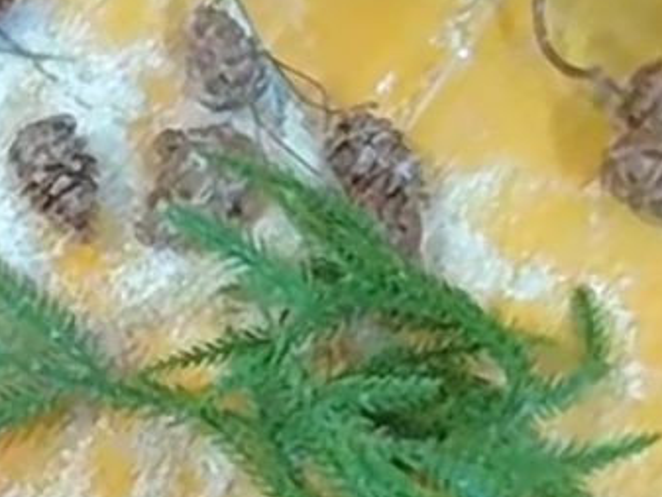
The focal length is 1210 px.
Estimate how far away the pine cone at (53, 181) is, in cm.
34.9
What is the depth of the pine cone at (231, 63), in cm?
37.0
